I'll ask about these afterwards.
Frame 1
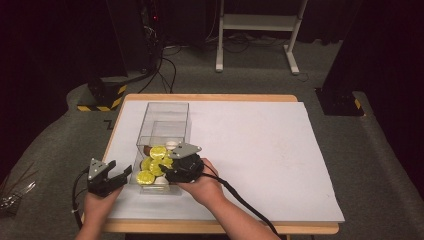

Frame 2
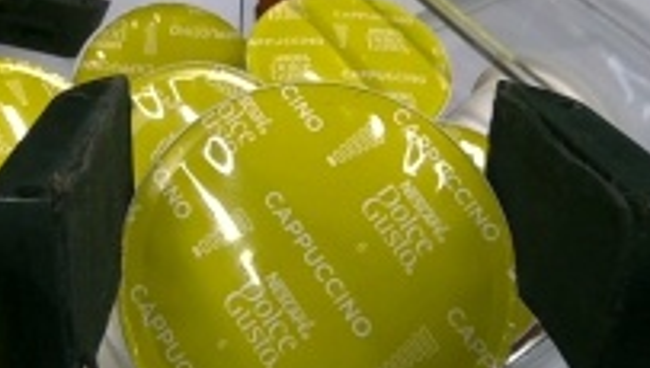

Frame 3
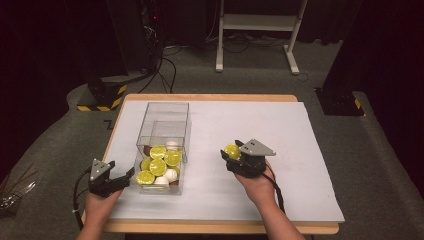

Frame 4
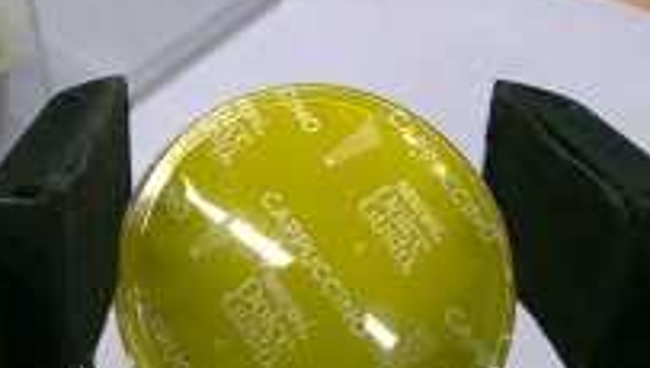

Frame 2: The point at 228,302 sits 89 mm from the camera.
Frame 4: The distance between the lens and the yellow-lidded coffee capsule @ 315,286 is 89 mm.
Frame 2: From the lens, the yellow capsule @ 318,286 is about 90 mm away.
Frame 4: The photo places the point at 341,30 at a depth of 352 mm.
